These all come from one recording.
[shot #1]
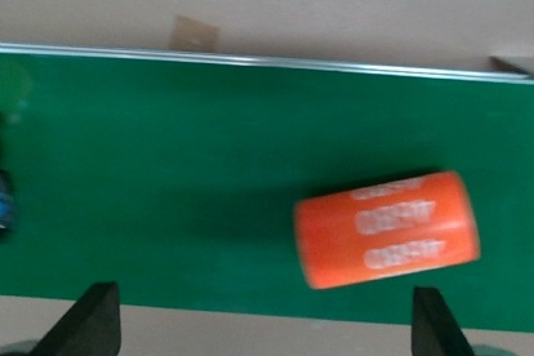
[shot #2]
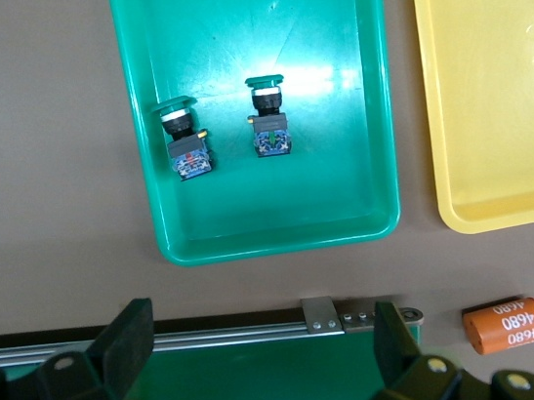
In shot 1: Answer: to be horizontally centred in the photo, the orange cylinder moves left.
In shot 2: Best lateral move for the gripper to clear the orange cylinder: left.
